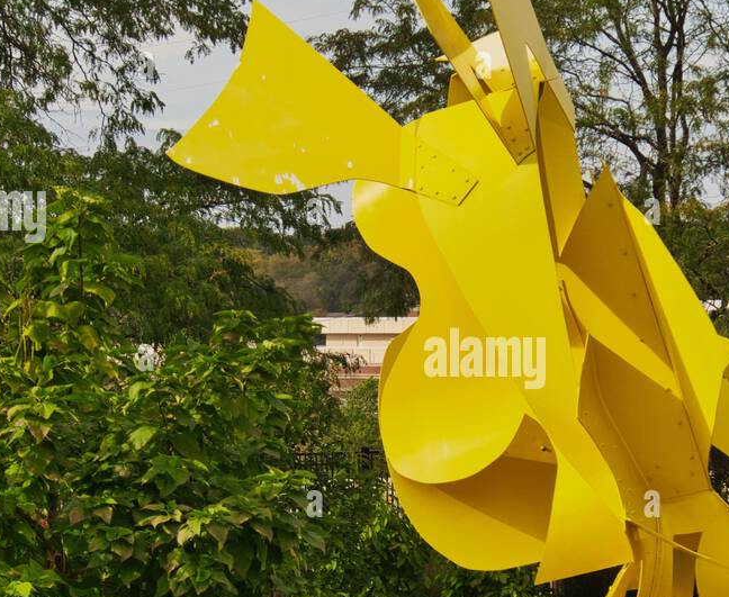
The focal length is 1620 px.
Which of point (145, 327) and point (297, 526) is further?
point (145, 327)

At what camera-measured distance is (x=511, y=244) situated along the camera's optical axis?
1168 cm

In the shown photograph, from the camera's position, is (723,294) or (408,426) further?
(723,294)

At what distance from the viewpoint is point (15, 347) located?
11.9m

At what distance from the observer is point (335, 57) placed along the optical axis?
76.6ft

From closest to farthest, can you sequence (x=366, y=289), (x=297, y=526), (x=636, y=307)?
(x=297, y=526) < (x=636, y=307) < (x=366, y=289)

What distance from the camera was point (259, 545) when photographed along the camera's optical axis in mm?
10345

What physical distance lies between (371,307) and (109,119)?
4.59 meters

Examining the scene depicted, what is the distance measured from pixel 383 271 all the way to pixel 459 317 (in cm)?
1163

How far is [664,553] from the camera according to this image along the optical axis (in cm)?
1225

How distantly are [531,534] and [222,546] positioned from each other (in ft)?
10.1

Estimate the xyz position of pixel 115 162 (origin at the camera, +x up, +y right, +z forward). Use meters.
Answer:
(1.74, -3.19, 21.36)

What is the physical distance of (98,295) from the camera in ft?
38.0

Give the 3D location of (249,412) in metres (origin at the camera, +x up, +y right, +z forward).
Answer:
(-0.77, -0.78, 11.06)

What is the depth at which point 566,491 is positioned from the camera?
1092cm

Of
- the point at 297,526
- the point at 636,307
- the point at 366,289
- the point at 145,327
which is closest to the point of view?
the point at 297,526

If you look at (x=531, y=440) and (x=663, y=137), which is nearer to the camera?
(x=531, y=440)

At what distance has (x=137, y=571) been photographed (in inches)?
414

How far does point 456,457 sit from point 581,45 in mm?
11075

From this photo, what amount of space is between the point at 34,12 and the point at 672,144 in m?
8.50

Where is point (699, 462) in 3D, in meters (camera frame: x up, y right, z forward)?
(-1.26, 2.57, 12.26)

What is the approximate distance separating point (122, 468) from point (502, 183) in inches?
137

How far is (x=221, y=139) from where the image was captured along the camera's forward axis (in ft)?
41.1
